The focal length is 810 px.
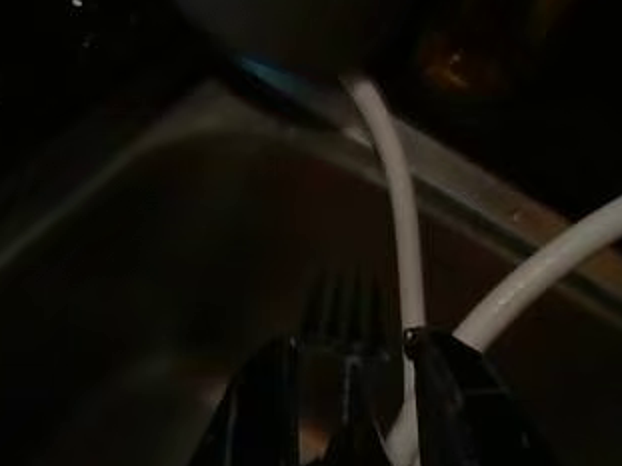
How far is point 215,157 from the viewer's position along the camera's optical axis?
0.322 metres

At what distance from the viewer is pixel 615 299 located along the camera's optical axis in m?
0.310

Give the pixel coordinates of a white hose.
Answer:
(401, 237)

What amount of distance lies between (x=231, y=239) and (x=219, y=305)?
0.131 feet

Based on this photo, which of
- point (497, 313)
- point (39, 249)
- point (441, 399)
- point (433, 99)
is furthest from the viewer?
point (433, 99)

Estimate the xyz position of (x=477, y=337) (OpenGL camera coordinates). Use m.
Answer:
(0.028, -0.018, -0.137)

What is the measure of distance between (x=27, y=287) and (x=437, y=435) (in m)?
0.196

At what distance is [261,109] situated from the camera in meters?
0.314

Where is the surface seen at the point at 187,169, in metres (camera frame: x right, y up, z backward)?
(-0.049, 0.025, -0.319)

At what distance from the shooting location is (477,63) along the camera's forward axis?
14.28 inches

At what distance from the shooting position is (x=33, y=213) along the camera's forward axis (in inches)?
9.99

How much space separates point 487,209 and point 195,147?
115 millimetres

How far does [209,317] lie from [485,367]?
292mm

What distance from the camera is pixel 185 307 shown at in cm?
37.4

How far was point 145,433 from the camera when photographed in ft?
1.267

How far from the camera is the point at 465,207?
1.022 ft

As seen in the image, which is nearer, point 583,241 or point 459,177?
point 583,241

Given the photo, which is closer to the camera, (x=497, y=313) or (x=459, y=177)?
(x=497, y=313)
